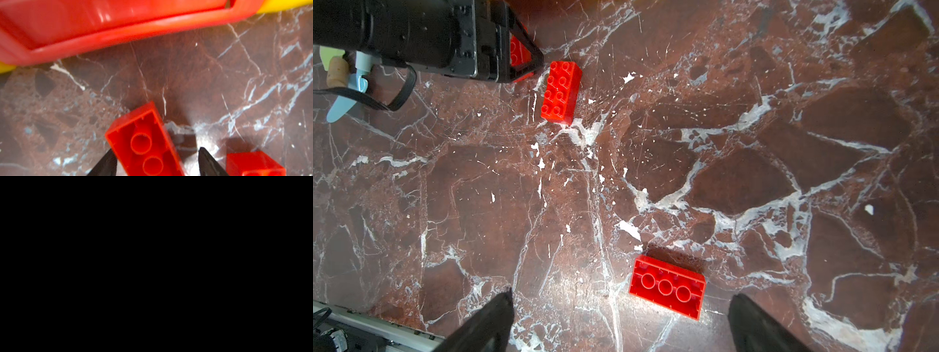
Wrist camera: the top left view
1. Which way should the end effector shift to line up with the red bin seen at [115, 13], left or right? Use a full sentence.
Aligning the TCP with the red bin seen at [115, 13] requires a shift to the left.
